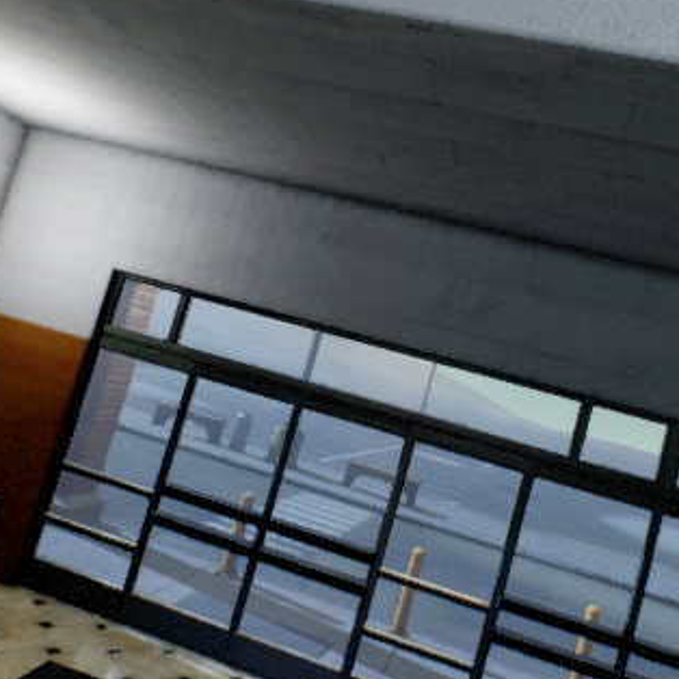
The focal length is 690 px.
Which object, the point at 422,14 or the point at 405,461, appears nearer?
the point at 422,14

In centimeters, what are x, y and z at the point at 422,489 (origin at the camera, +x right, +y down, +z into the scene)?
(259, 452, 2077)

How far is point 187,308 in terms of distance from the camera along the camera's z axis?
249 inches

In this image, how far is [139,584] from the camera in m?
7.11

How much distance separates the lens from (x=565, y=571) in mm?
13900

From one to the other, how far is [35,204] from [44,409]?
1924 mm

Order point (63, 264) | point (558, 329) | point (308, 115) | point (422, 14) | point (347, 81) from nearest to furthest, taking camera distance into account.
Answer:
point (422, 14)
point (347, 81)
point (308, 115)
point (558, 329)
point (63, 264)

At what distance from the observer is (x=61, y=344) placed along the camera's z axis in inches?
256

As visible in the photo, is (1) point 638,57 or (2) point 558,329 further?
(2) point 558,329

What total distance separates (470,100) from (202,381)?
132 feet

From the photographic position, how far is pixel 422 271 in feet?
18.7

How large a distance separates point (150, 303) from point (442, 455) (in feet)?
97.4

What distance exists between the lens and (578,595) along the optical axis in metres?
12.2

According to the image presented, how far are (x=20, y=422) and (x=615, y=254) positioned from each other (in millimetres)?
5321

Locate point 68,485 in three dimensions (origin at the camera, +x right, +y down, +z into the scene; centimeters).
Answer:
(-310, 169, 838)

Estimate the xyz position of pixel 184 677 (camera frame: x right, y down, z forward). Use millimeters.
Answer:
(-1149, 2578, 5444)

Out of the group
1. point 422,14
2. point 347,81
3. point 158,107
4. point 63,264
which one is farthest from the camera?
point 63,264

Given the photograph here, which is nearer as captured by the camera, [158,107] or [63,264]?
[158,107]

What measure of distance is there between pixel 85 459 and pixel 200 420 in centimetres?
955

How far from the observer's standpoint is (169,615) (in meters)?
6.02

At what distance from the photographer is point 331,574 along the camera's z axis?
19.1ft

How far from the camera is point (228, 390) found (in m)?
41.2

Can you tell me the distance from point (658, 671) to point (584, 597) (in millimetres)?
3184
